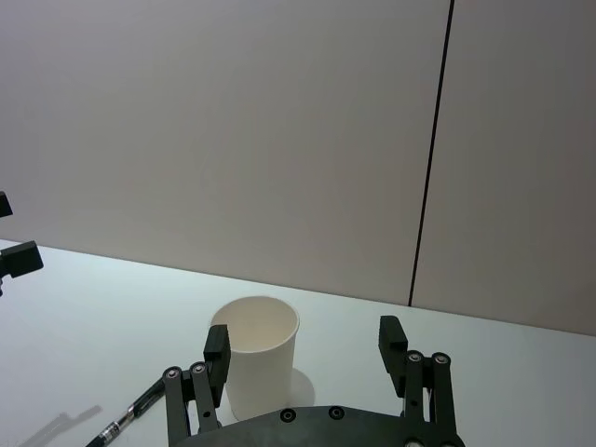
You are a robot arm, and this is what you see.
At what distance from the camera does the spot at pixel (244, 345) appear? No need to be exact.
It's 40 cm away.

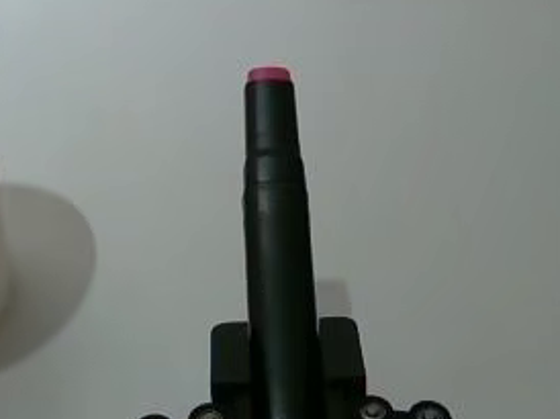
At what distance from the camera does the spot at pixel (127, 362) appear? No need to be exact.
It's 30 cm away.

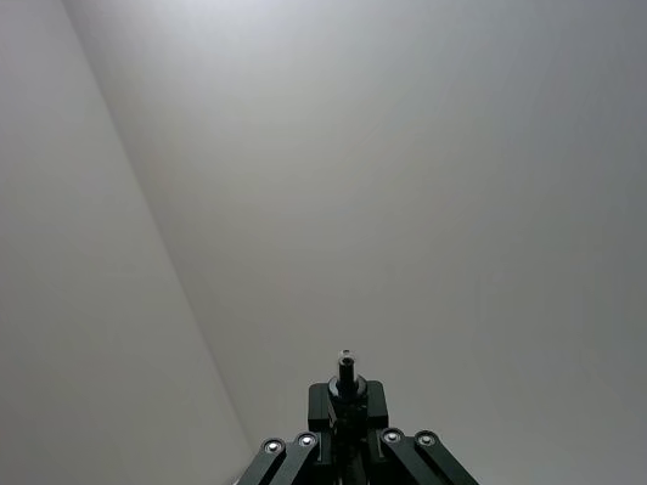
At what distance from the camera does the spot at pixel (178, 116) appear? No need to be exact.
It's 75 cm away.

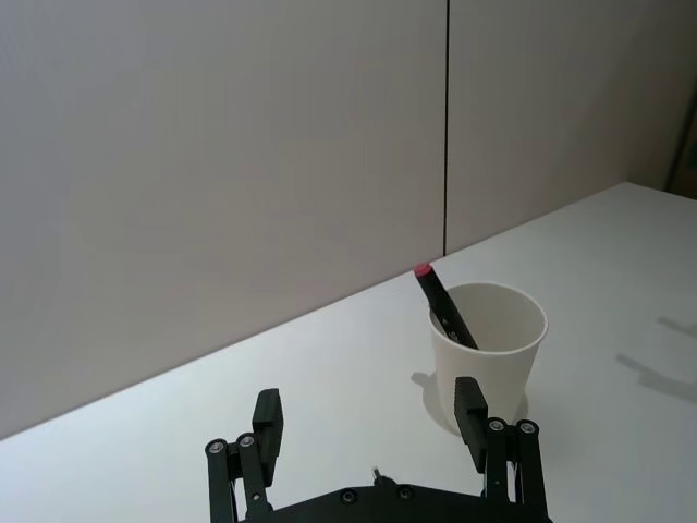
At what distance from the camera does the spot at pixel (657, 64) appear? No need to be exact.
It's 67 cm away.

